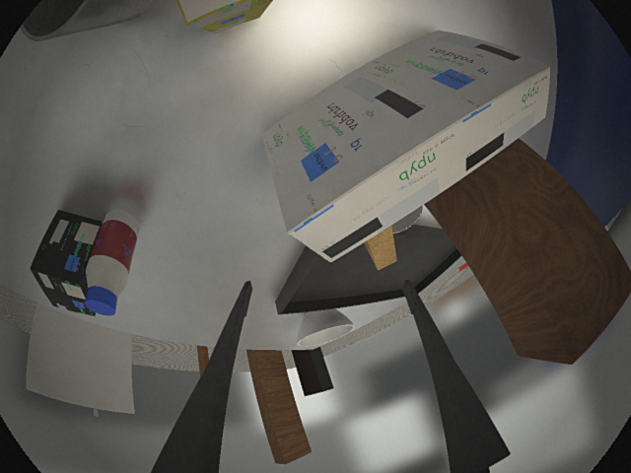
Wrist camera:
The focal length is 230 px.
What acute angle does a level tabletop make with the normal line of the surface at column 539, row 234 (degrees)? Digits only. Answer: 0
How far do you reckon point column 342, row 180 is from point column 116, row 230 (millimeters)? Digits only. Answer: 203
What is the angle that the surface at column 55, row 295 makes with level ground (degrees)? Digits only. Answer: 0
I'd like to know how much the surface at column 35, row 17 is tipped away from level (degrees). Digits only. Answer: 89
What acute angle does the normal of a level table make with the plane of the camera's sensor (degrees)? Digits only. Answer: 37
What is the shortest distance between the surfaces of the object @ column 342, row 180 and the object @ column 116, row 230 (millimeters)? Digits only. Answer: 154
